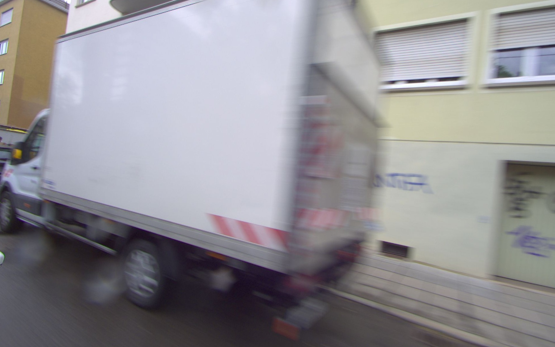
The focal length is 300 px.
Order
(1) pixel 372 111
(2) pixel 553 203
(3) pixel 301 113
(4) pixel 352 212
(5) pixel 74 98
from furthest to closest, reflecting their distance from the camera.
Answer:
(2) pixel 553 203, (5) pixel 74 98, (1) pixel 372 111, (4) pixel 352 212, (3) pixel 301 113

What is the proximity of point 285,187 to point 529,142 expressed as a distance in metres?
5.82

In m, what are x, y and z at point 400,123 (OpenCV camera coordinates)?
(2.84, -1.11, 6.79)

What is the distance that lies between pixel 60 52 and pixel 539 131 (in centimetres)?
817

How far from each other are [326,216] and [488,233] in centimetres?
507

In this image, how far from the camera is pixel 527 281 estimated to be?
565cm

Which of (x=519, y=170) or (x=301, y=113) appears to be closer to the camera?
(x=301, y=113)

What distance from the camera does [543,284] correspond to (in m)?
5.53

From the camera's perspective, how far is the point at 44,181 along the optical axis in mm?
4322

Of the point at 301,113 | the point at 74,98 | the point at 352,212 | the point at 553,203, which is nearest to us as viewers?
the point at 301,113

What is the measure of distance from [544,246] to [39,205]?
28.9 ft

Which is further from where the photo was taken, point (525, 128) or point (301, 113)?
point (525, 128)

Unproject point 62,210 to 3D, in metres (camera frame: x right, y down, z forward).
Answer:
(-3.43, 0.56, 4.82)

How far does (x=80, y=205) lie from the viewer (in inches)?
146

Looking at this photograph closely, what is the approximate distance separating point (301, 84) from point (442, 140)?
17.4ft

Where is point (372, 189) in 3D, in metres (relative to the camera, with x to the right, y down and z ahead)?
(1.13, 0.19, 3.51)

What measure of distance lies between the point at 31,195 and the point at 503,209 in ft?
28.1

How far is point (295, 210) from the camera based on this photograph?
2.14 m

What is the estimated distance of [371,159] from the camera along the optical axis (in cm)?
328

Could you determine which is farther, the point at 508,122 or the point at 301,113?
the point at 508,122

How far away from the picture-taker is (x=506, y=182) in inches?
235

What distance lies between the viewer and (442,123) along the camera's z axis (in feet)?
20.8

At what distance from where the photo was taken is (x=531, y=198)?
5751 mm
